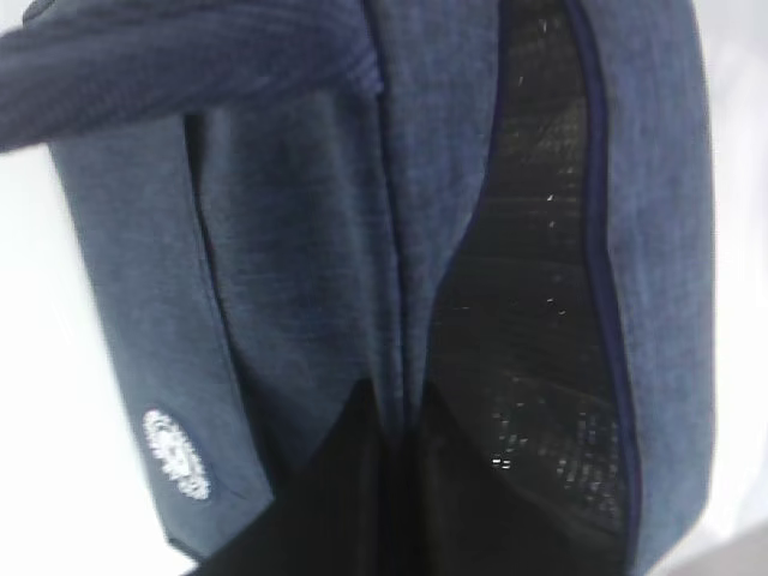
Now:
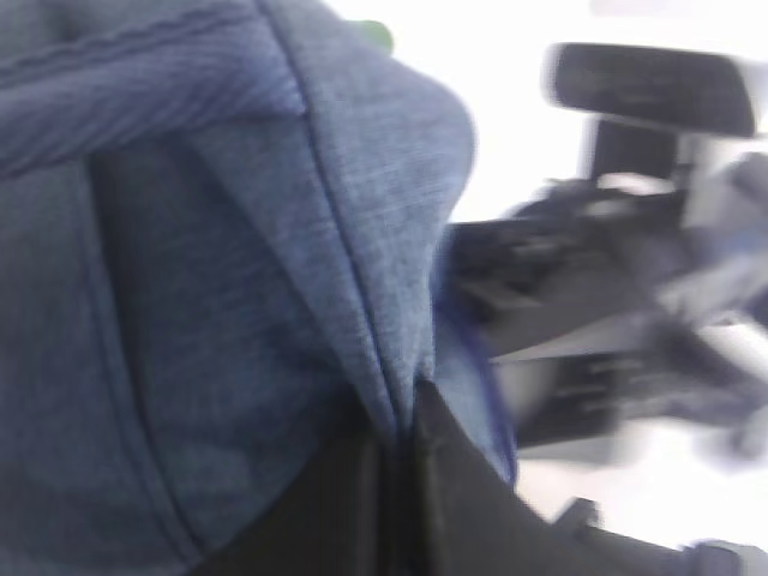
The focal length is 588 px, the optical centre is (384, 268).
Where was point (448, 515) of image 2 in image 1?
on the gripper
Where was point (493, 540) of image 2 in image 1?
on the gripper
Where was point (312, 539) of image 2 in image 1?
on the gripper
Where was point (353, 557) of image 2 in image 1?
on the gripper
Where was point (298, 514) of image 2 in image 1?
on the gripper
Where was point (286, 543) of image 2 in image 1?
on the gripper
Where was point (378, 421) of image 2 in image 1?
on the gripper
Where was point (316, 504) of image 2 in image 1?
on the gripper
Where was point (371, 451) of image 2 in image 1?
on the gripper
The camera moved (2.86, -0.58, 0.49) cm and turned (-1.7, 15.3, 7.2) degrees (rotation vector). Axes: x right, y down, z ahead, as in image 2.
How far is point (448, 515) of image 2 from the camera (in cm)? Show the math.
In image 1: it moves with the camera, so can't triangulate
Depth ≈ 7.3 cm
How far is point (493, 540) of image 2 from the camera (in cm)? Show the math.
In image 1: it moves with the camera, so can't triangulate
Depth ≈ 6.7 cm
